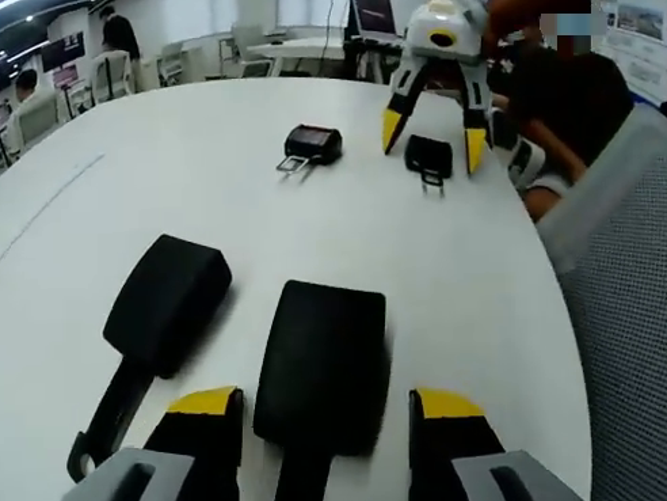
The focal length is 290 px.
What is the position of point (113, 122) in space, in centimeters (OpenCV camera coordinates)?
(-46.6, -27.5, 43.0)

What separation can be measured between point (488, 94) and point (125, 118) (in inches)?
25.37

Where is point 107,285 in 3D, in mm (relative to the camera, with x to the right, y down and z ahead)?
(-159, 25, 155)

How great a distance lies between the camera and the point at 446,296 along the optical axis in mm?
165

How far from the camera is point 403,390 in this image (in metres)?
0.124

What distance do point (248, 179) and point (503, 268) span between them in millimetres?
225

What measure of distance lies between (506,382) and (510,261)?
98 millimetres

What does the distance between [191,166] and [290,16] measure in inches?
148.26

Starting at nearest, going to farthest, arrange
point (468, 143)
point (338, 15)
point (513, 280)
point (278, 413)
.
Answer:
point (278, 413)
point (513, 280)
point (468, 143)
point (338, 15)

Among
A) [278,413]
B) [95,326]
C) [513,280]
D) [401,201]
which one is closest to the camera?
[278,413]

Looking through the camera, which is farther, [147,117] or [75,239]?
[147,117]

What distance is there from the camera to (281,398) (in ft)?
0.324

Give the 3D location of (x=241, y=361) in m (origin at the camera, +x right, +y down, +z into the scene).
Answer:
(-0.045, 0.056, 0.131)

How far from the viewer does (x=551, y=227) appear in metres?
0.222

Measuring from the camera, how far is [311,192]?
0.235 meters

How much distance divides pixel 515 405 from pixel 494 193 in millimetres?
208

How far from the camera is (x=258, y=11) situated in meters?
2.624

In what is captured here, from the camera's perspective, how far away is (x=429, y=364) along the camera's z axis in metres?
0.134

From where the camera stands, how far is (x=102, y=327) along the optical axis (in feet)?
0.433

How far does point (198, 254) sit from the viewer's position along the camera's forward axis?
5.53 inches

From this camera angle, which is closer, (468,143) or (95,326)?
(95,326)

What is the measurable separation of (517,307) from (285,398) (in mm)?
153
